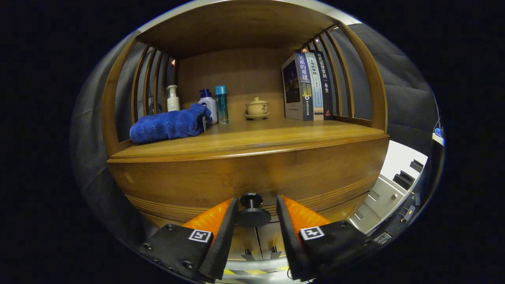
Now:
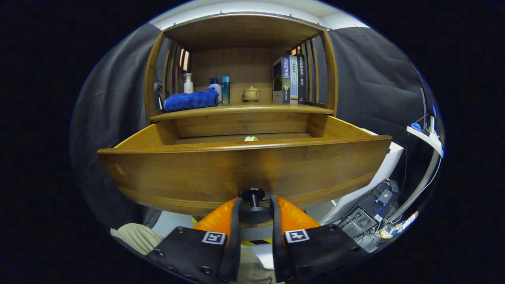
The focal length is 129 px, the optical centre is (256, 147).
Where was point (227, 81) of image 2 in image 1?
[223, 92]
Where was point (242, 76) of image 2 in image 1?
[243, 85]
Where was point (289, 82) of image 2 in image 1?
[310, 88]
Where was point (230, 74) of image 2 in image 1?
[227, 83]
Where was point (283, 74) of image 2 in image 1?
[300, 78]
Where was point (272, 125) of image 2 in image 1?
hidden
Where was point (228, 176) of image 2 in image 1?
moved
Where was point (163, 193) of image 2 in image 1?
moved
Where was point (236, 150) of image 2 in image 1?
moved
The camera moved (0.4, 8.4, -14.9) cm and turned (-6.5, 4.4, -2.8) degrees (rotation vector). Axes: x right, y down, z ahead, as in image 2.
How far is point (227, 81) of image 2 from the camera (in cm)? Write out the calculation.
In image 1: (223, 92)
Lens distortion: too large to triangulate
Depth by eye ≈ 46.8 cm
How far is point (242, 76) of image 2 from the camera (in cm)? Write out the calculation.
In image 1: (243, 85)
Lens distortion: too large to triangulate
Depth by eye ≈ 53.4 cm
